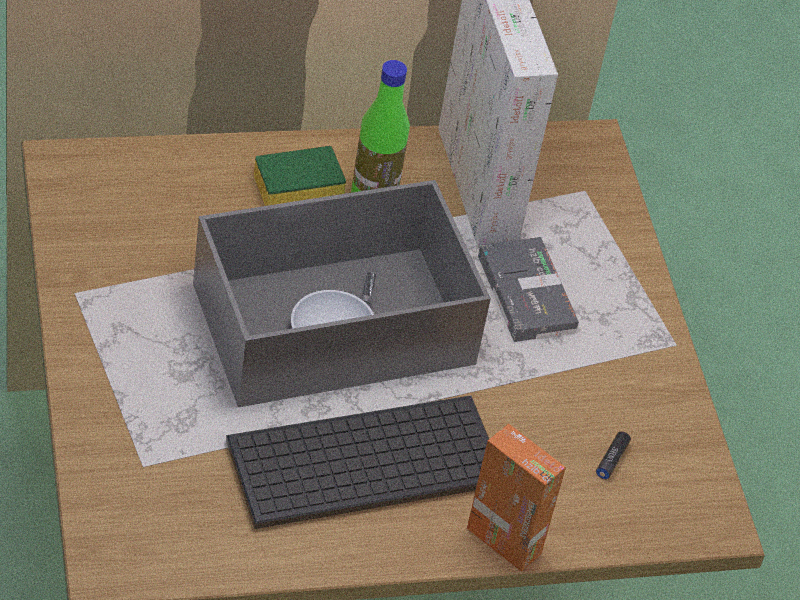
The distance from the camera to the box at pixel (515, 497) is 9 ft.
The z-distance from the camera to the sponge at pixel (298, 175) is 10 ft.
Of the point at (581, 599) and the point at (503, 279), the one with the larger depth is the point at (581, 599).
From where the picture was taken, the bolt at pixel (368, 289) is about 10 ft away.
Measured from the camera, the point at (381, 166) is 10 ft away.
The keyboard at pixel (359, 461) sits 9 ft from the camera.
